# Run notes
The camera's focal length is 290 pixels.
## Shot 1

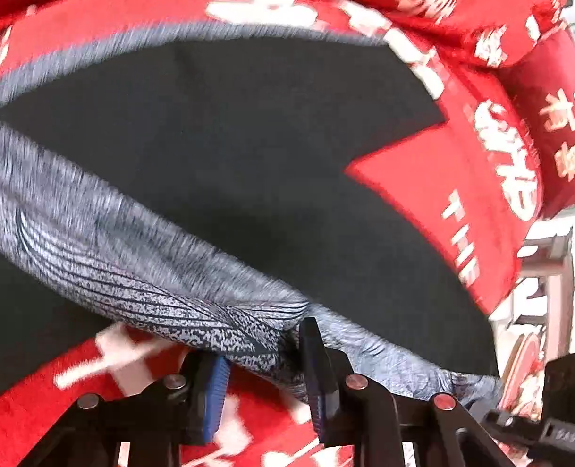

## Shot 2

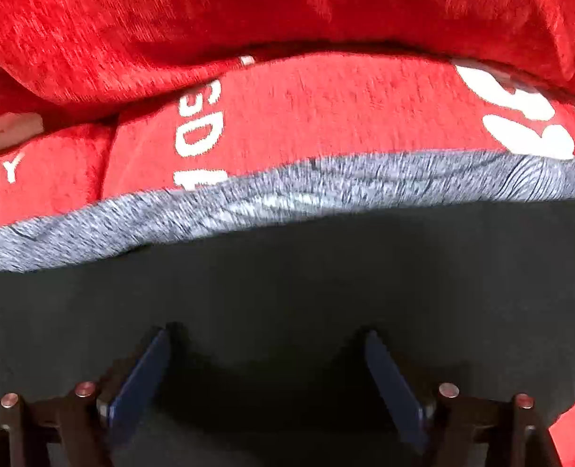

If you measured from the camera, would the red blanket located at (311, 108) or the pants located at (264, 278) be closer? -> the pants
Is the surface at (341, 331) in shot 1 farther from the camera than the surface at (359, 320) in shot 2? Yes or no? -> yes
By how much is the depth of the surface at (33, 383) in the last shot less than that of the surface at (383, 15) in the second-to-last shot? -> 21.0 cm
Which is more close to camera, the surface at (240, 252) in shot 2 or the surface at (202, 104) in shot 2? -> the surface at (240, 252) in shot 2
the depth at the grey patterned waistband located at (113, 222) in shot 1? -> ~11.7 cm
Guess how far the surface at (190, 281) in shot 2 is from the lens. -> ~13.2 cm
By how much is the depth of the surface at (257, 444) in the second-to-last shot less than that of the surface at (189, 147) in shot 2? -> 4.3 cm
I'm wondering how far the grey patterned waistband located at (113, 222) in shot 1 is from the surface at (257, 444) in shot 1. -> ~13.6 cm
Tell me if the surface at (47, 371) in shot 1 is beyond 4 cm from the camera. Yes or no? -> yes
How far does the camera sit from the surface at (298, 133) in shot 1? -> ~17.9 cm
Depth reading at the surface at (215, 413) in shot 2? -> ~11.3 cm
